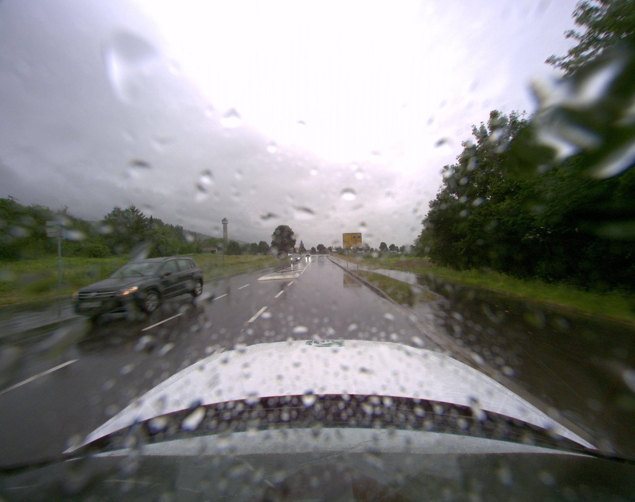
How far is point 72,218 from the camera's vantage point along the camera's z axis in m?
56.1

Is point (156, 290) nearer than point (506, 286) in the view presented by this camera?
Yes

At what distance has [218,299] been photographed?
8839 mm

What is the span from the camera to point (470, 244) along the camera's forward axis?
74.7 feet

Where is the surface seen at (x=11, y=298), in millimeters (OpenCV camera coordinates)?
(-13220, 2051, 10109)

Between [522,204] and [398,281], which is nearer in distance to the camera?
[398,281]

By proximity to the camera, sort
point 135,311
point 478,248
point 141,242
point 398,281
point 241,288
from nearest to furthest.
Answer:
point 135,311 → point 398,281 → point 241,288 → point 478,248 → point 141,242

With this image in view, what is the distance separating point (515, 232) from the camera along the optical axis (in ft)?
55.8

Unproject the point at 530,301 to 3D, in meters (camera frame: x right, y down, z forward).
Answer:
(6.36, 1.57, 7.26)

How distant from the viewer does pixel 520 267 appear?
1751 centimetres

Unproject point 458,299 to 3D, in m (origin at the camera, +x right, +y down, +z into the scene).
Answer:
(4.01, 1.45, 6.99)

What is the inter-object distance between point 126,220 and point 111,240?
7106 millimetres

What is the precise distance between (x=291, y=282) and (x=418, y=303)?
23.2ft

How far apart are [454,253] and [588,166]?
54.7 feet

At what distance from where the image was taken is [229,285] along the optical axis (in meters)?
13.0

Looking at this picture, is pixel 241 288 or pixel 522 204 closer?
pixel 241 288

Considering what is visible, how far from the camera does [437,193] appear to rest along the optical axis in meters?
23.3

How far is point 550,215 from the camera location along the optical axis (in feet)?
33.3

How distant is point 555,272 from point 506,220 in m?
3.97

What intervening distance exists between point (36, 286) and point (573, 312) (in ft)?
69.3

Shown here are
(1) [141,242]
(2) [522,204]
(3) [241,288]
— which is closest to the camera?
(3) [241,288]

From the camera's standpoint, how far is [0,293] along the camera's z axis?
425 inches

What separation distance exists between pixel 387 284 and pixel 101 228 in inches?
3823
